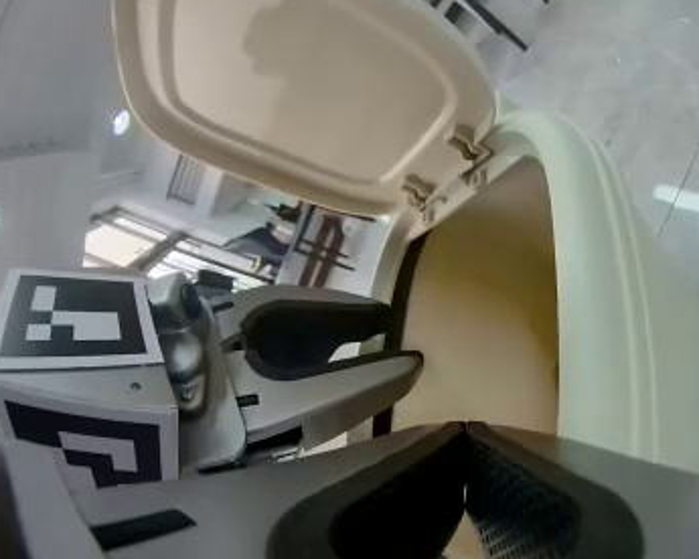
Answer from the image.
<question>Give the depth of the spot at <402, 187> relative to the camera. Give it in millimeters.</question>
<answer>229 mm</answer>
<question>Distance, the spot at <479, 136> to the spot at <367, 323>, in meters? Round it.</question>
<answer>0.14 m</answer>
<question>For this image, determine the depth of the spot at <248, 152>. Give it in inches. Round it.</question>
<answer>10 in</answer>
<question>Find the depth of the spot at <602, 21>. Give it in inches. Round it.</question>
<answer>20 in</answer>
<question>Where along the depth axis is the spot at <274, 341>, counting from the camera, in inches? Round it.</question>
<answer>8 in</answer>
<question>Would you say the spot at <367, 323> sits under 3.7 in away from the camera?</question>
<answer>No</answer>
